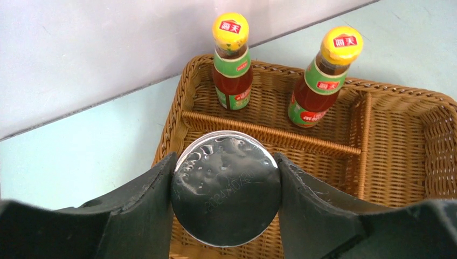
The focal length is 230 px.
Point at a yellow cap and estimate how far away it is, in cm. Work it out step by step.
Location: (341, 46)
Edge pixels: (333, 63), (351, 27)
Span in the image = sqrt((351 - 333)^2 + (63 - 27)^2) = 40 px
True span: about 3.4 cm
Depth = focal length * true span / span in the image = 230 * 3.4 / 40 = 19.6 cm
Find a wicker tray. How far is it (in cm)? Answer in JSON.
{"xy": [378, 148], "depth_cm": 35.6}
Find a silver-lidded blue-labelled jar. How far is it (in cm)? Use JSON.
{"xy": [226, 182], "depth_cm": 11.3}
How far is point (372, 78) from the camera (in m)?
0.399
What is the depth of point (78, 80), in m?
0.356
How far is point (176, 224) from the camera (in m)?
0.335
